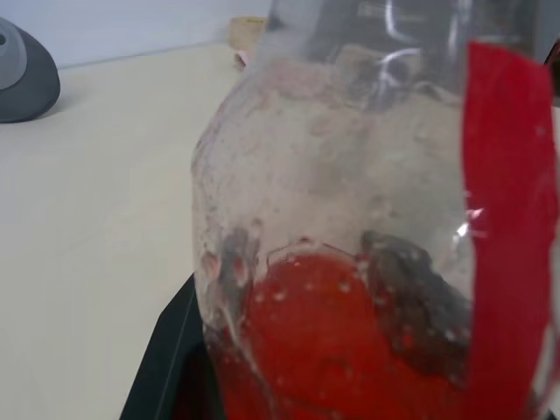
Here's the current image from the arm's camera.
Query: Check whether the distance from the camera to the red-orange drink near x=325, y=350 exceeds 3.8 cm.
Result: Yes.
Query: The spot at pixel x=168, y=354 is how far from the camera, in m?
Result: About 0.062 m from the camera.
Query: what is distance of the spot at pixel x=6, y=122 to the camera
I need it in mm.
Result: Estimated at 396 mm.
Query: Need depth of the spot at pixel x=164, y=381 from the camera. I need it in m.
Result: Looks like 0.059 m.
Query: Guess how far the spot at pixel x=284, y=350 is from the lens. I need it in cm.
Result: About 5.9 cm.
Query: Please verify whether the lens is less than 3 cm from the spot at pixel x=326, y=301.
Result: No.
